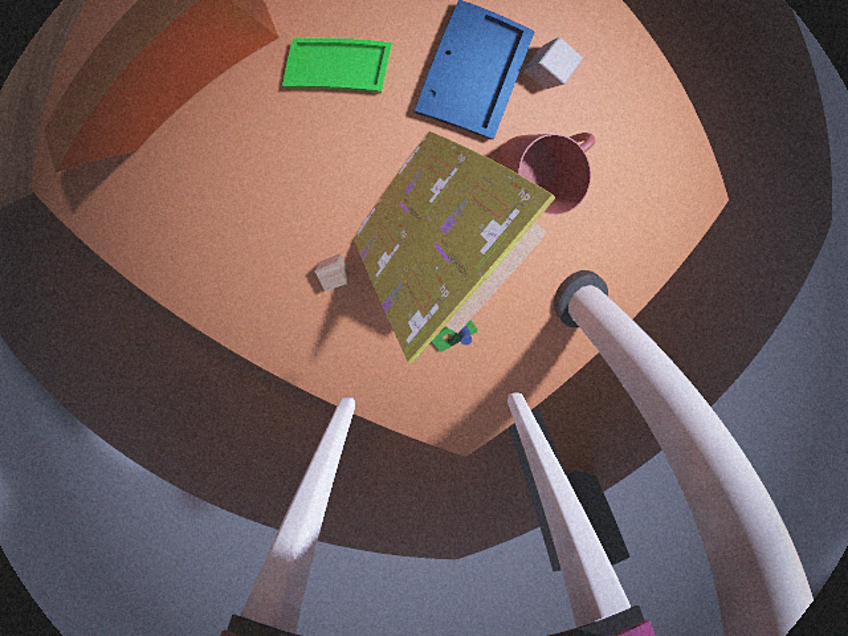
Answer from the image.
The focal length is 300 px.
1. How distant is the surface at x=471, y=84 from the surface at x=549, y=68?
3.4 inches
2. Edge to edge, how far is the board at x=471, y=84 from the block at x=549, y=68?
0.3 inches
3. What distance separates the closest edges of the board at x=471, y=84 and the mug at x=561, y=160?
0.6 inches
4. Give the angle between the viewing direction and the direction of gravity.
33°
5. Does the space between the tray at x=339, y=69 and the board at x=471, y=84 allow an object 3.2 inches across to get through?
no
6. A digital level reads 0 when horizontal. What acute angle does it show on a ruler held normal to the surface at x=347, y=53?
90°
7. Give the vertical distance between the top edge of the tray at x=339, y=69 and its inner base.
0.3 inches
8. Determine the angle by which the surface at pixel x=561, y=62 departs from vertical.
90°
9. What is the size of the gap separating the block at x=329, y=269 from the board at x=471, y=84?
7.3 inches
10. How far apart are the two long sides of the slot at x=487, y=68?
1.8 inches
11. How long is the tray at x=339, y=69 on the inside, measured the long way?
3.8 inches
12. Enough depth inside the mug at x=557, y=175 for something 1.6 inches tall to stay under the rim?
yes
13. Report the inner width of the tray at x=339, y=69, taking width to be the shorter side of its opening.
1.9 inches
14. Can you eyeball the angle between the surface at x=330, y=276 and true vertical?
90°
